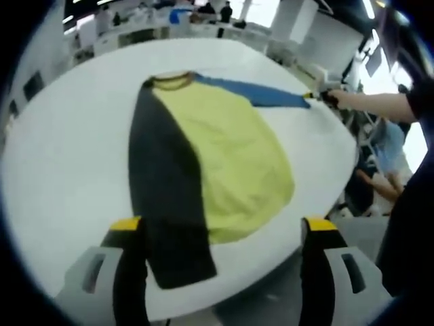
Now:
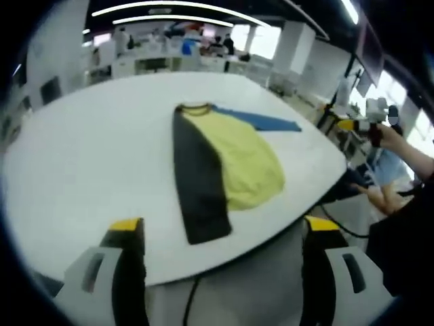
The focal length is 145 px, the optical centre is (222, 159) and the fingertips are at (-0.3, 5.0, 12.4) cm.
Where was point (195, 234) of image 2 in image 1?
[165, 276]
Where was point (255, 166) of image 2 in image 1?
[251, 163]
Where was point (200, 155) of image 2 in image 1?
[168, 153]
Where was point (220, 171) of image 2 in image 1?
[199, 181]
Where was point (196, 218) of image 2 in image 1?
[164, 255]
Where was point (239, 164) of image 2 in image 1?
[227, 164]
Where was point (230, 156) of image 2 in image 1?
[214, 150]
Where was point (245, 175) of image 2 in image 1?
[236, 184]
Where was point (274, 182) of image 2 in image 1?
[279, 191]
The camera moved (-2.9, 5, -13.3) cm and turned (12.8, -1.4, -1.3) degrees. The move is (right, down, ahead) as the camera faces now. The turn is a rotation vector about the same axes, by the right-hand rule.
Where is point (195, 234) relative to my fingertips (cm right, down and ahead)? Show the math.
In image 1: (165, 276)
Lens distortion: too large to triangulate
Depth by eye ≈ 23.3 cm
Right of the camera ≈ -4.8 cm
Down from the camera ≈ 13.6 cm
From the fingertips = (right, down, depth) - fingertips = (-4.8, 13.6, 23.3) - (-0.3, 5.0, 12.4) = (-4.5, 8.6, 10.9) cm
Is that point where the fingertips would close? no
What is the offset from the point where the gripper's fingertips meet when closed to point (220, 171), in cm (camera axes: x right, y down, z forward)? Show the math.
In image 1: (199, 181)
Lens distortion: small
With the camera's turn undone = (199, 181) rotated by (-12.8, 1.4, 1.3) degrees = (200, 215)
Shift in y = 215 - 171 = 44 px
Pixels from centre = 215 - 159 = 56 px
Depth = (focal length · move down - pixels from centre · move ahead) / shift = (145 · 5 - 56 · (-13.3)) / 44 = (725 - (-744.8)) / 44 = 1469.8 / 44 = 33.4 cm
Right of the camera = (x - centre x) · depth / focal length = (220 - 222) · 33.4 / 145 = -0.5 cm
Down from the camera = (y - centre y) · depth / focal length = (171 - 159) · 33.4 / 145 = 2.8 cm
From the fingertips = (right, down, depth) - fingertips = (-0.5, 2.8, 33.4) - (-0.3, 5.0, 12.4) = (-0.2, -2.2, 21.0) cm
Is that point where the fingertips would close? no
